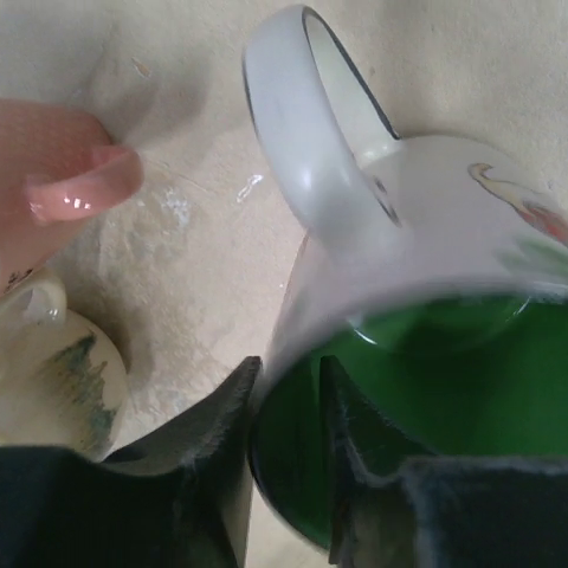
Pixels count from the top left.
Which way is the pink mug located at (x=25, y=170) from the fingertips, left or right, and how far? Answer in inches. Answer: Left by 3.4 in.
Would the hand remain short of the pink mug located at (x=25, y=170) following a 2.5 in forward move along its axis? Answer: No.
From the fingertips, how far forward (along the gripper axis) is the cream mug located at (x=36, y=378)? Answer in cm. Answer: 2.7 cm.
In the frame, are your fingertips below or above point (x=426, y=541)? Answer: Above.
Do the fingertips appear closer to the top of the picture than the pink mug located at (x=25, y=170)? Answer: No.
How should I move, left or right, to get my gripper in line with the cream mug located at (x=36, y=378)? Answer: Left.
